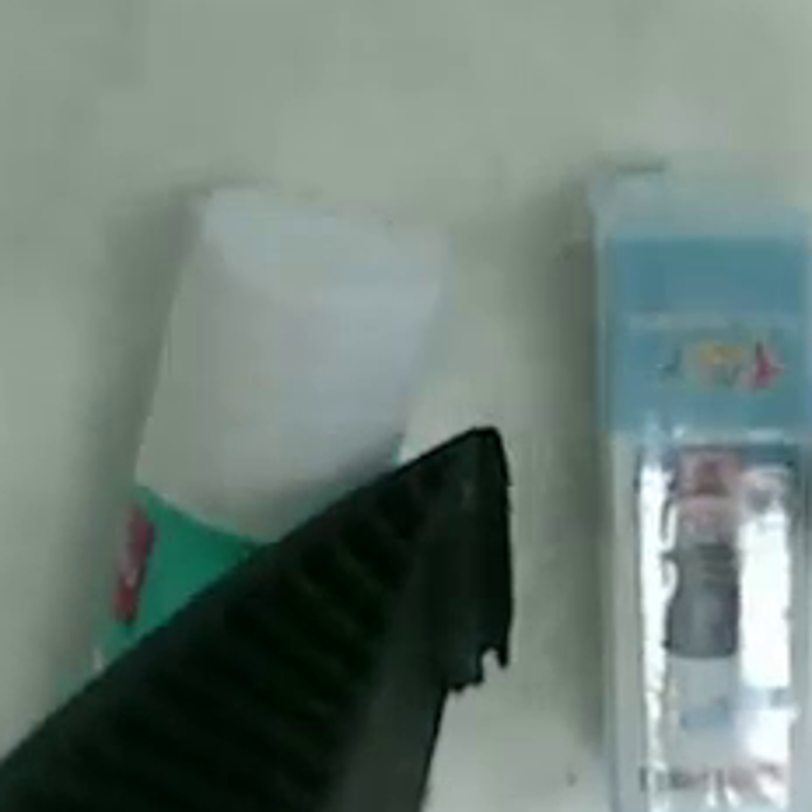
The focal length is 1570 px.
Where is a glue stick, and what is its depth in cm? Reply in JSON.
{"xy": [271, 365], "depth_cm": 12.3}
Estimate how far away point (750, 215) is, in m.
0.13
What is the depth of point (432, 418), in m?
0.14
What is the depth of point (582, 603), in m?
0.14
